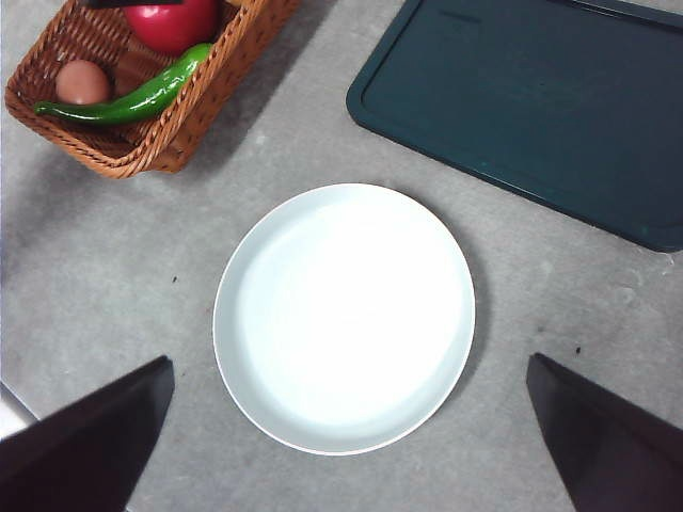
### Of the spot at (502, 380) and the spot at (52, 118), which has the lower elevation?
the spot at (502, 380)

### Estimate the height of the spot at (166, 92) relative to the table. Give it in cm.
roughly 3.5 cm

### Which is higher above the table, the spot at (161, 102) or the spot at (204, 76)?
the spot at (204, 76)

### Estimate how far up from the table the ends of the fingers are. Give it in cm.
roughly 20.5 cm

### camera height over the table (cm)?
roughly 32.6 cm

